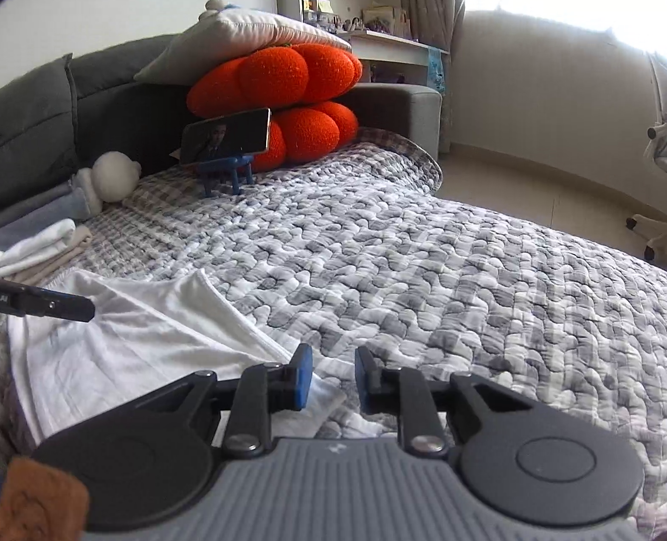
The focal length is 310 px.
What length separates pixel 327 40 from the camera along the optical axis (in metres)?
0.594

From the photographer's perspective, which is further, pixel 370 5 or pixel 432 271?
pixel 370 5

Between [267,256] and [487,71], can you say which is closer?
[267,256]

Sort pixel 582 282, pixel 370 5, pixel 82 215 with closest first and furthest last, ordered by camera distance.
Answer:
pixel 582 282 < pixel 82 215 < pixel 370 5

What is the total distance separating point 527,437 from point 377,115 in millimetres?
717

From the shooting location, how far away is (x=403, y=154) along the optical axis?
636 millimetres

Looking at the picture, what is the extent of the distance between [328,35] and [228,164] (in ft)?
1.471

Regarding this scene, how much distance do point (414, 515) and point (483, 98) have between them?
2.238m

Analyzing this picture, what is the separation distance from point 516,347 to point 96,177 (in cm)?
69.1

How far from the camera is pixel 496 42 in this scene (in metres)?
1.409

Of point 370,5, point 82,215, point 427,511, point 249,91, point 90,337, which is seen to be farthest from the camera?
point 370,5

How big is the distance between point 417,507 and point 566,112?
2.198 meters

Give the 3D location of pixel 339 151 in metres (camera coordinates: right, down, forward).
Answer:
(0.012, -0.246, 0.622)

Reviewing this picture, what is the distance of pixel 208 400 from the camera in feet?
0.248

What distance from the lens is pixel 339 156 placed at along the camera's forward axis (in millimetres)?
581

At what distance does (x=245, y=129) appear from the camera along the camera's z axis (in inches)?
17.39

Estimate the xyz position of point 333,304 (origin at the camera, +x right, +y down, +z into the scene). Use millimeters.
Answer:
(0, 25, 230)

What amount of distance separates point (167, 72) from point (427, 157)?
625 mm

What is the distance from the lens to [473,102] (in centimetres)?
173.8

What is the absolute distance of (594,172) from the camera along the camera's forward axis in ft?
4.659

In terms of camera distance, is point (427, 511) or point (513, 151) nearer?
point (427, 511)

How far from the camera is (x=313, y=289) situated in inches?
9.63

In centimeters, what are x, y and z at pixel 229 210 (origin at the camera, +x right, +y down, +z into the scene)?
(-13.1, -7.6, 38.0)
